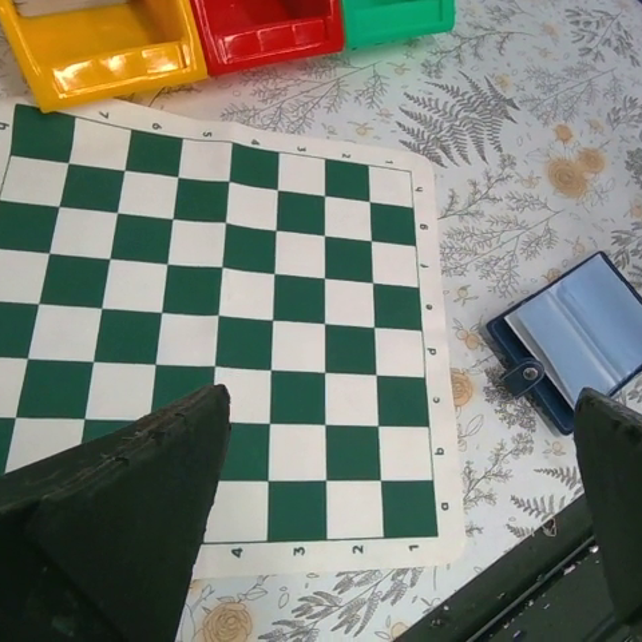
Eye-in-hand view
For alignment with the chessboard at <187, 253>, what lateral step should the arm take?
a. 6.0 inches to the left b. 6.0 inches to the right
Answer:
a
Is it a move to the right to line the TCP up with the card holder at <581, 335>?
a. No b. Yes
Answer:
b
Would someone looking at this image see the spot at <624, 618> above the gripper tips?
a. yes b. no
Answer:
b
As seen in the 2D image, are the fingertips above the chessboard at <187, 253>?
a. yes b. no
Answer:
b
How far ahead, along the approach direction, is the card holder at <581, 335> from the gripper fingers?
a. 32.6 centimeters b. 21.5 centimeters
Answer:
b
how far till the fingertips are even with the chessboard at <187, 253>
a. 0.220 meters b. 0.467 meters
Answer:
a
